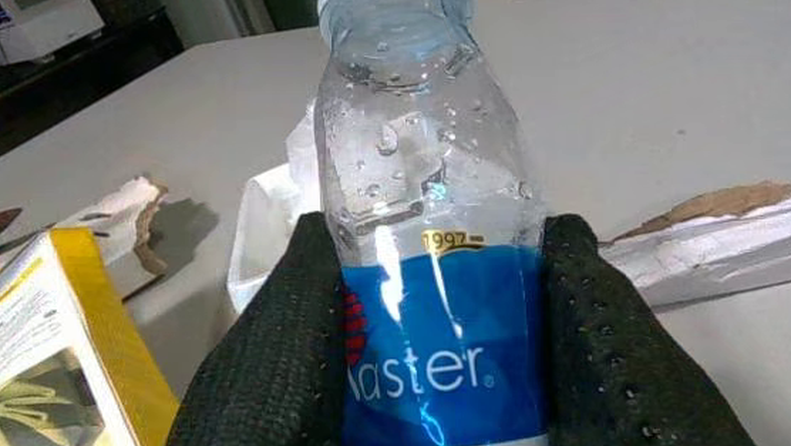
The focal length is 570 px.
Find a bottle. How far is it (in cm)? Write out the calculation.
Pixel: (434, 210)
Edge pixels: (333, 234), (542, 224)
Apparent span = sqrt((542 - 333)**2 + (234 - 224)**2) = 209 px
Physical span ~ 3.2 cm
Depth = focal length * physical span / apparent span = 570 * 3.2 / 209 = 8.7 cm
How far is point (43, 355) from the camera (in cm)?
18.0
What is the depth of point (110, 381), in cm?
16.9
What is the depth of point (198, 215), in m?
0.341
